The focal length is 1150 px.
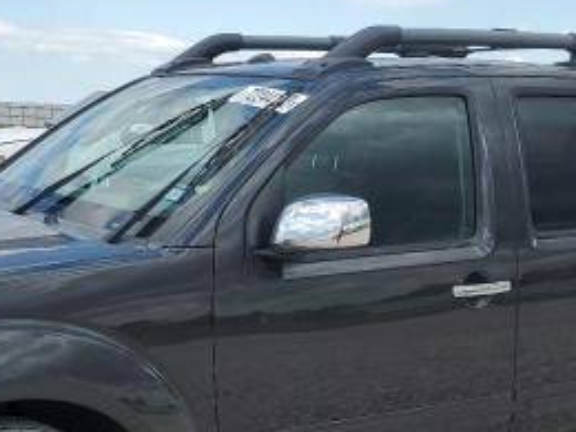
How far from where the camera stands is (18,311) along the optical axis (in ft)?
10.4

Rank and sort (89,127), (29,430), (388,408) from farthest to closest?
(89,127) → (388,408) → (29,430)

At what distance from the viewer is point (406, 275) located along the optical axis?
3.81 metres

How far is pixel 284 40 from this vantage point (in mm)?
4884

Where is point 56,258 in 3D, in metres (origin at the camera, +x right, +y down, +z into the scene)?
(-0.68, 0.12, 3.39)

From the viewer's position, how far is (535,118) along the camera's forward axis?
14.2 ft

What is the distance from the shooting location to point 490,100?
13.8ft

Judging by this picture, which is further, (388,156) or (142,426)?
(388,156)

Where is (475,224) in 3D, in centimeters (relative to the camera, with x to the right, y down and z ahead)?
(65, 3, 405)

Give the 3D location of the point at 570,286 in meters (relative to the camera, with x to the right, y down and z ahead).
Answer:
(1.03, 0.26, 4.23)

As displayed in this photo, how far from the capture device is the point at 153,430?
11.0 feet

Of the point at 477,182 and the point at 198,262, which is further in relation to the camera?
the point at 477,182

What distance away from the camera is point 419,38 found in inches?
167

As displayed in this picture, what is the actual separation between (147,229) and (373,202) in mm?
773

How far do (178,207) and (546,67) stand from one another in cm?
175

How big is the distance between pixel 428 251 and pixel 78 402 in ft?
4.40

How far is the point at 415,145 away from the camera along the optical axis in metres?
4.00

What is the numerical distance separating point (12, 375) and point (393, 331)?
1297 mm

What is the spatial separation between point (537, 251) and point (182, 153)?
1.32 metres

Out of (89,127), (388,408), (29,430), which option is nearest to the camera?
(29,430)

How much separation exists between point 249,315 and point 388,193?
710mm

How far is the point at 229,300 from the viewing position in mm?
3471

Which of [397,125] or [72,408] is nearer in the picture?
[72,408]
